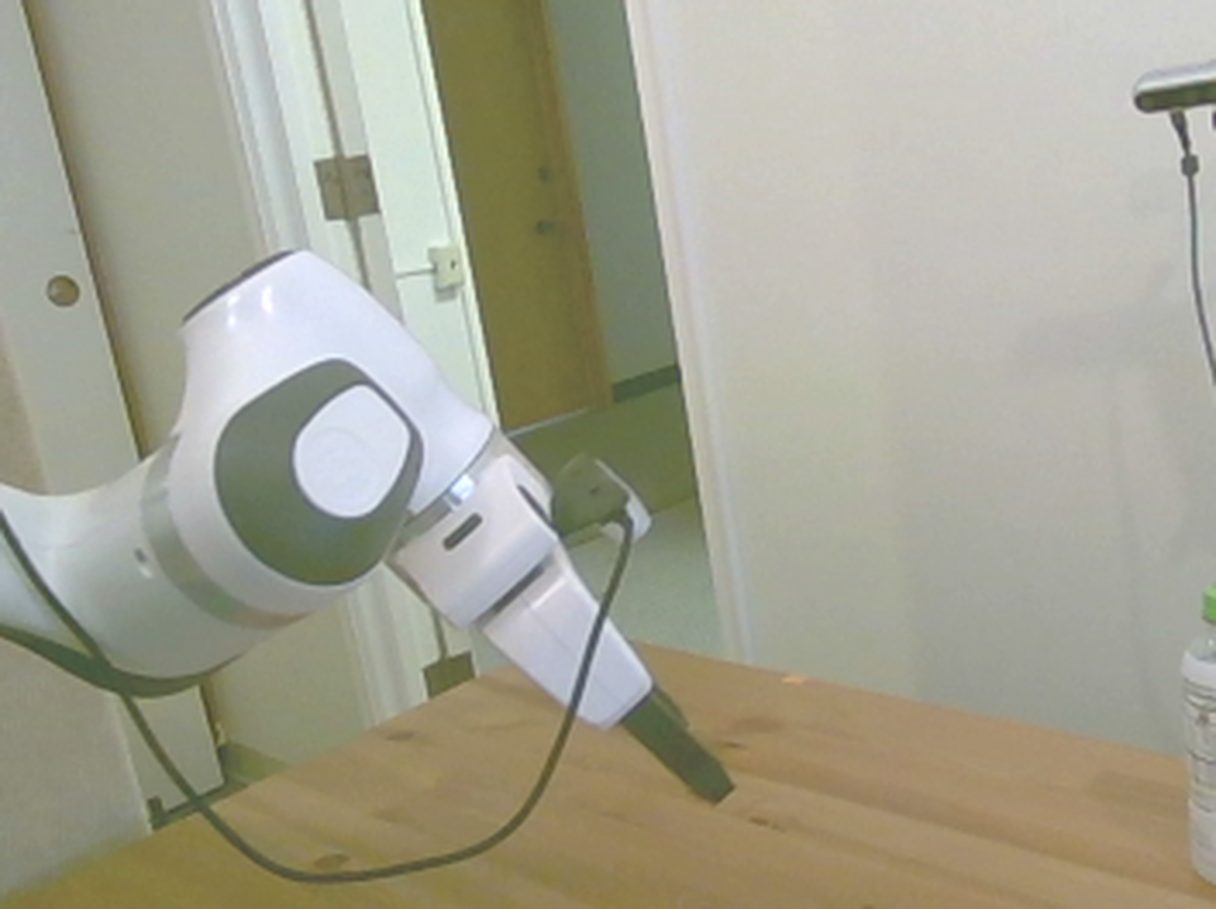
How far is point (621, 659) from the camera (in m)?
0.631
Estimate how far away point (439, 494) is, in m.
0.642
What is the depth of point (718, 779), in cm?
72.0
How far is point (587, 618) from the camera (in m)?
0.624
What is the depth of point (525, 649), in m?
0.619
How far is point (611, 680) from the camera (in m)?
0.631
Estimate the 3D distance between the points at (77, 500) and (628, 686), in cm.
26.0
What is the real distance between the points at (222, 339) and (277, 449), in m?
0.076
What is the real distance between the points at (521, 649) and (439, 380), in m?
0.138
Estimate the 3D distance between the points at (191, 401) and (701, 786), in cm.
31.7
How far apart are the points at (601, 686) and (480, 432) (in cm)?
13.8
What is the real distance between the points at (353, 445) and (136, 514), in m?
0.092
